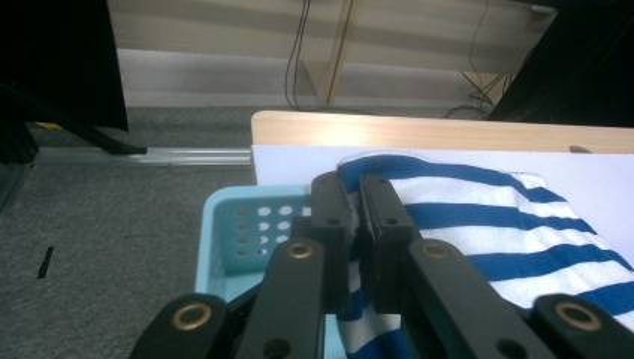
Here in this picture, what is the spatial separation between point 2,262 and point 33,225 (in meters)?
0.120

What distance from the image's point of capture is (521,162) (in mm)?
451

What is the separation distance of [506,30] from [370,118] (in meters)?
1.426

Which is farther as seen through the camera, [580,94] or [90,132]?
[580,94]

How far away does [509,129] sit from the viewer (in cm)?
55.6

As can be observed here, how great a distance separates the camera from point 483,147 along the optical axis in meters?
0.501

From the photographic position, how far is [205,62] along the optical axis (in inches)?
61.20

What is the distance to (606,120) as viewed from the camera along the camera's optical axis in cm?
127.7

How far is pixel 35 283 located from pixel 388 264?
3.618ft

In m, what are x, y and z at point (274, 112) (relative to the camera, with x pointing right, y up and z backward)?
(-0.060, 0.093, -0.457)

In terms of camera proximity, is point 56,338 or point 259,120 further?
point 56,338

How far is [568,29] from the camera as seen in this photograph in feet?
3.846

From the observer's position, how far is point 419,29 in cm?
143.5

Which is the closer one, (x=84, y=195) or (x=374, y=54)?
(x=84, y=195)

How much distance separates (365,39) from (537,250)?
4.835ft

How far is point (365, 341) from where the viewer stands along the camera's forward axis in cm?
8.2

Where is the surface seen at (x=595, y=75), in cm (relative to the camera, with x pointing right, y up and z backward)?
(107.2, 39.9, -123.9)

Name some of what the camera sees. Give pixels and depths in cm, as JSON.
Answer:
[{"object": "cloth", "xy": [494, 231], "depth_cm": 11.7}, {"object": "basket", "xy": [239, 225], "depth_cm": 22.9}]
